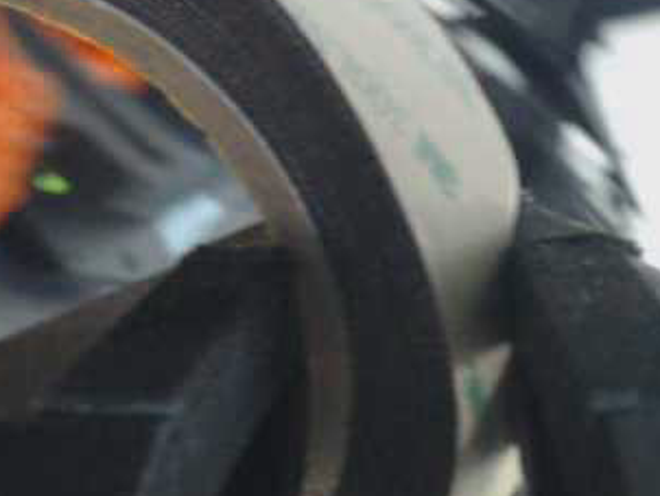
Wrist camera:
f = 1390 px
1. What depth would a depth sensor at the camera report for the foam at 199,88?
12.2 cm
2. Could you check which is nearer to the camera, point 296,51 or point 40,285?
point 296,51
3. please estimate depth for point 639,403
9.6 cm
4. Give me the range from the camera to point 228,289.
12.3 cm
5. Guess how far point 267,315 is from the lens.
12.2 cm
